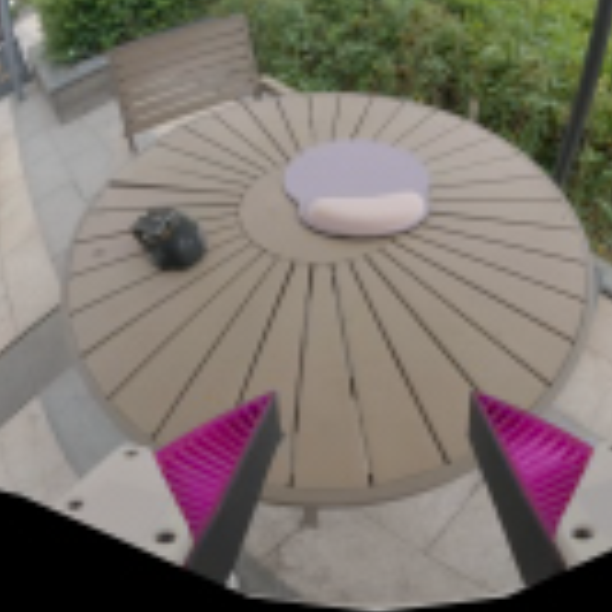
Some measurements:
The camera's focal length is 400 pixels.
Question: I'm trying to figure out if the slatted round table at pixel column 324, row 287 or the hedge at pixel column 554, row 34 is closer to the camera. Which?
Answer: The slatted round table.

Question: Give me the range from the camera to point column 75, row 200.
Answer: Around 191.7 centimetres.

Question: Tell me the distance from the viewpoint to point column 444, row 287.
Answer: Around 47.2 centimetres.

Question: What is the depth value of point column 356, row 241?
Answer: Around 52.9 centimetres.

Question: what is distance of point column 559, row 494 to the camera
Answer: Around 8.0 centimetres.

